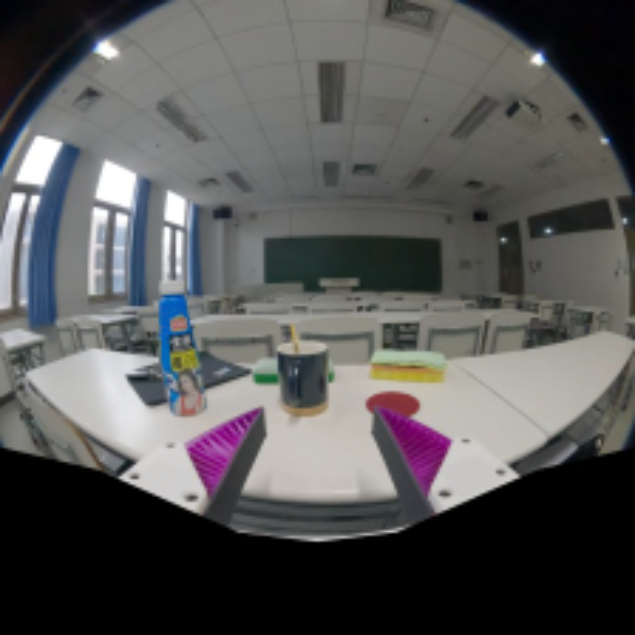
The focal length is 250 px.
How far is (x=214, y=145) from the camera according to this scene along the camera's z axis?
8.936 feet

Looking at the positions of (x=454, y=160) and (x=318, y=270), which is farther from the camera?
(x=318, y=270)

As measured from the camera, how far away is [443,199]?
5.18m

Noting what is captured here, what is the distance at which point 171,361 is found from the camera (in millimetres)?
315

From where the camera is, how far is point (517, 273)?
438.0 centimetres

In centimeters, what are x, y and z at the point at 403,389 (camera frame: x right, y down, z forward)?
(16.1, 13.7, 43.3)

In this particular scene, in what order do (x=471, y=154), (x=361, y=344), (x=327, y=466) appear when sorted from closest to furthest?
(x=327, y=466) < (x=361, y=344) < (x=471, y=154)

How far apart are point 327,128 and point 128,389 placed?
139.56 inches

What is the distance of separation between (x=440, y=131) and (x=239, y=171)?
3.40 metres

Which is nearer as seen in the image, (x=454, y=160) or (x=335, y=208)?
(x=454, y=160)

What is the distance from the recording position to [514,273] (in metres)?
4.50

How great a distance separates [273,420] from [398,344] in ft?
4.10

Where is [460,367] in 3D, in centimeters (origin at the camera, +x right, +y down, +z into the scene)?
(34.0, 12.1, 51.4)

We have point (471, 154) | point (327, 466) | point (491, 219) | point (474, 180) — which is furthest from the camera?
point (491, 219)

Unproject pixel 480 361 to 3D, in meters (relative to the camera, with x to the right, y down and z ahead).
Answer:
(0.419, 0.116, 0.533)

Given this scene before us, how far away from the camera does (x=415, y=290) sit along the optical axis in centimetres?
573.5

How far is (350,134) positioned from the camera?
9.123ft

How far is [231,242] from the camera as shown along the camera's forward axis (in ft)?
19.64

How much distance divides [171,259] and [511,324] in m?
5.78

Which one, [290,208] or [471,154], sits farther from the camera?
[290,208]

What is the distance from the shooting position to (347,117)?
2.35 m

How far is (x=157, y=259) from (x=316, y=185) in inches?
141.03

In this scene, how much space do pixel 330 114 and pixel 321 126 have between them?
29.9 cm
